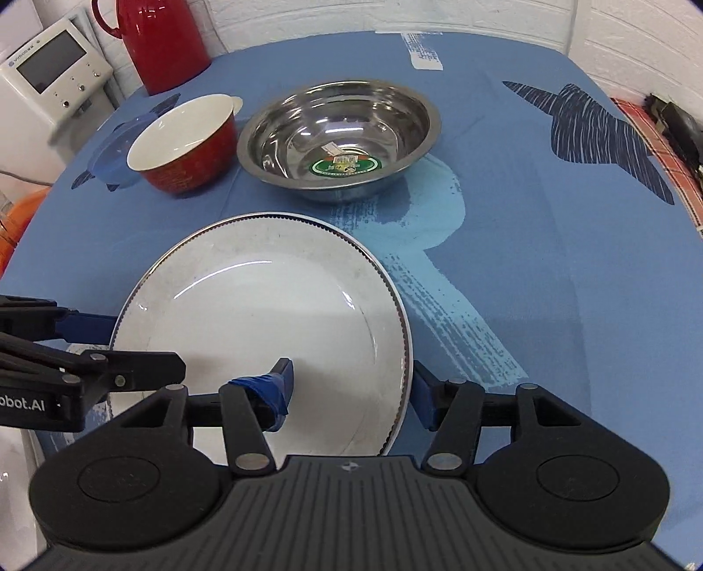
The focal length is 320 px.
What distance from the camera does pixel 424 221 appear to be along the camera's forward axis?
0.712ft

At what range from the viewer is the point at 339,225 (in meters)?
0.222

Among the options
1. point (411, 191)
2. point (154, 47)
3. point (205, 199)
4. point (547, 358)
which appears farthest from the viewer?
point (154, 47)

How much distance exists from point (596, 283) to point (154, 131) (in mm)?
395

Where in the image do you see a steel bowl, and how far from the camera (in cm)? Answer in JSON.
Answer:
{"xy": [338, 136], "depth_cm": 25.7}

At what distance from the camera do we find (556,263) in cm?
18.9

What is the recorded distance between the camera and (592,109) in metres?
0.285

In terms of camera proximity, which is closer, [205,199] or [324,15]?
[205,199]

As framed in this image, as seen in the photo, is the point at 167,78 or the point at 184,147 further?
the point at 167,78

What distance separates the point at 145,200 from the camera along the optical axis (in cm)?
27.4

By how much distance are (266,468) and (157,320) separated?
0.154 meters

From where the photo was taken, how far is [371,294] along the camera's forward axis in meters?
0.152

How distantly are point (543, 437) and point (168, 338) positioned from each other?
185 mm

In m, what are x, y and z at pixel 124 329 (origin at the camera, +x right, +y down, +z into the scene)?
(-0.143, 0.028, 0.168)

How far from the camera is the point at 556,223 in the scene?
20.5 cm

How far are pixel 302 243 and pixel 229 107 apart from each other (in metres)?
0.167

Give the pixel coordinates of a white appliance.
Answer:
(48, 70)

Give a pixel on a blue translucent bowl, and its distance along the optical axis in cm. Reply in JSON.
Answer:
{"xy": [110, 149], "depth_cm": 28.8}

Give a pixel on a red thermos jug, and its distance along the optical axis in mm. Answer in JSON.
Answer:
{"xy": [162, 39], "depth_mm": 367}

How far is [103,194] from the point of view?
0.299 m

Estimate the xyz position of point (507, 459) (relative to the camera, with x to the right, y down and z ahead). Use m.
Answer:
(0.031, 0.035, 0.053)
